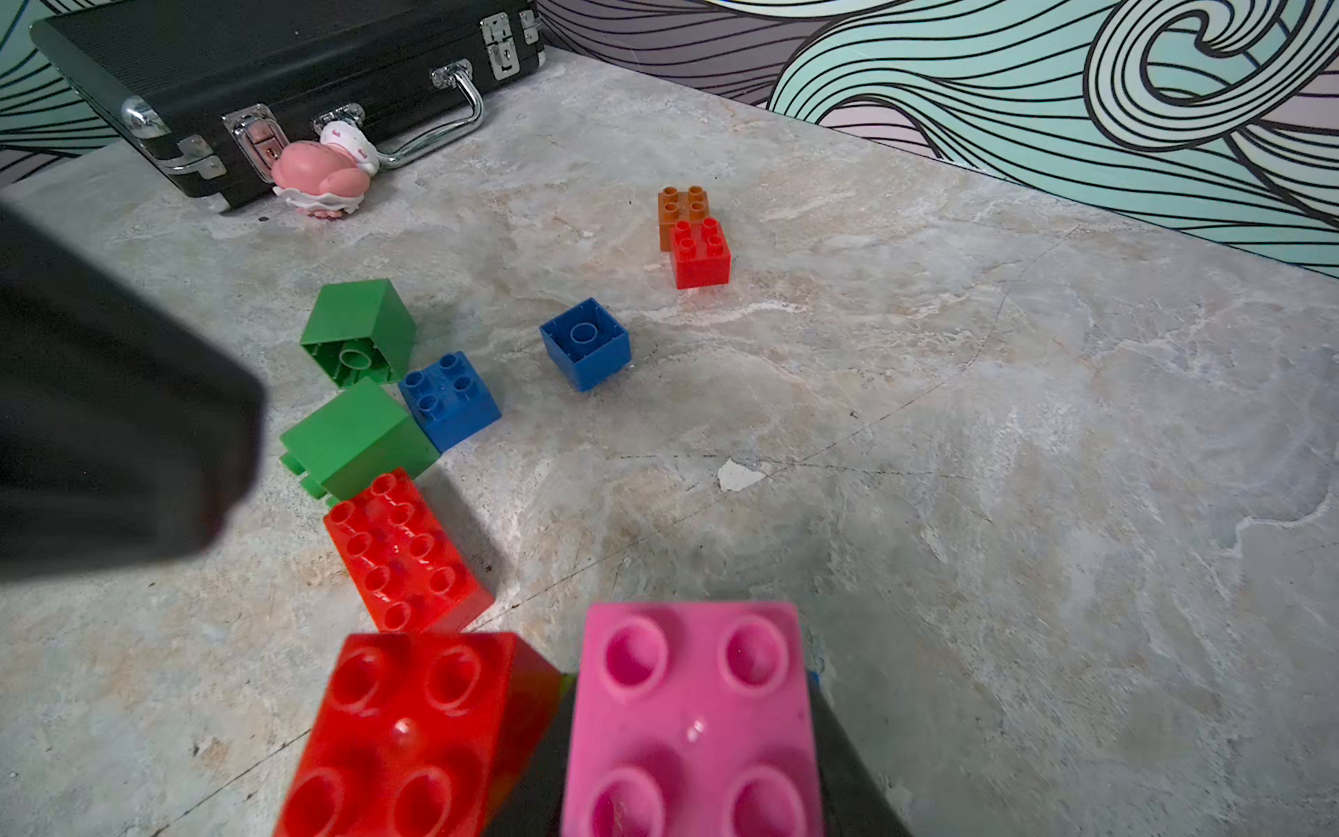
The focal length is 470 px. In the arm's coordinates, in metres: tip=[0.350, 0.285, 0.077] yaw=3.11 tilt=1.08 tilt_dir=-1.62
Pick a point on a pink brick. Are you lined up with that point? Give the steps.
Pink brick: at (692, 717)
Where the gripper would land if lowered straight down: (684, 682)
Error right in the image ~ 0.000 m
Error up in the image ~ -0.009 m
Image right, in the arm's axes = (cos(yaw), sin(yaw)) = (cos(3.11), sin(3.11)) = (-1.000, 0.032)
Image up, in the arm's axes = (-sin(yaw), cos(yaw)) = (-0.032, -1.000)
Move = error right * image right + error up * image up = 0.000 * (-1.000, 0.032) + (-0.009) * (-0.032, -1.000) = (0.000, 0.009) m
New position = tip + move = (0.350, 0.285) + (0.000, 0.009) = (0.350, 0.294) m
Distance to move = sqrt(0.000**2 + 0.009**2) = 0.009 m
Lined up (within 0.02 m)? 0.009 < 0.02, so yes
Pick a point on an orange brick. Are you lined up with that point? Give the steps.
Orange brick: at (682, 206)
Where the gripper would land if lowered straight down: (684, 682)
Error right in the image ~ 0.000 m
Error up in the image ~ 0.261 m
Image right, in the arm's axes = (cos(yaw), sin(yaw)) = (cos(3.11), sin(3.11)) = (-1.000, 0.032)
Image up, in the arm's axes = (-sin(yaw), cos(yaw)) = (-0.032, -1.000)
Move = error right * image right + error up * image up = 0.000 * (-1.000, 0.032) + 0.261 * (-0.032, -1.000) = (-0.008, -0.261) m
New position = tip + move = (0.350, 0.285) + (-0.008, -0.261) = (0.342, 0.024) m
Distance to move = sqrt((-0.008)**2 + (-0.261)**2) = 0.261 m
Lined up (within 0.02 m)? 0.261 >= 0.02, so no
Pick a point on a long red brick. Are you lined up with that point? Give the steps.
Long red brick: at (401, 551)
Where the gripper would land if lowered straight down: (684, 682)
Error right in the image ~ -0.104 m
Error up in the image ~ 0.048 m
Image right, in the arm's axes = (cos(yaw), sin(yaw)) = (cos(3.11), sin(3.11)) = (-1.000, 0.032)
Image up, in the arm's axes = (-sin(yaw), cos(yaw)) = (-0.032, -1.000)
Move = error right * image right + error up * image up = -0.104 * (-1.000, 0.032) + 0.048 * (-0.032, -1.000) = (0.102, -0.051) m
New position = tip + move = (0.350, 0.285) + (0.102, -0.051) = (0.452, 0.234) m
Distance to move = sqrt(0.102**2 + (-0.051)**2) = 0.114 m
Lined up (within 0.02 m)? 0.114 >= 0.02, so no
